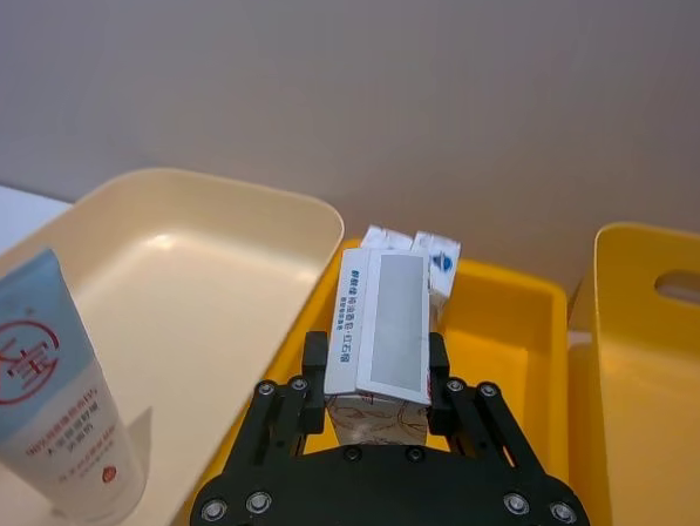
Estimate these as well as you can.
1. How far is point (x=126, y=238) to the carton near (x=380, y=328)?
15.7 in
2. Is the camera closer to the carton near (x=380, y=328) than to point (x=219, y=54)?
yes
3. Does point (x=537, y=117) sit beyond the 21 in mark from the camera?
no
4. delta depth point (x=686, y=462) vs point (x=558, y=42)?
1.7 in
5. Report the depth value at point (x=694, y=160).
11.8 in
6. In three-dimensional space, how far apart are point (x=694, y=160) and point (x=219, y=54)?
14.0 in
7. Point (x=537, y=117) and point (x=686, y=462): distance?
10.5 in
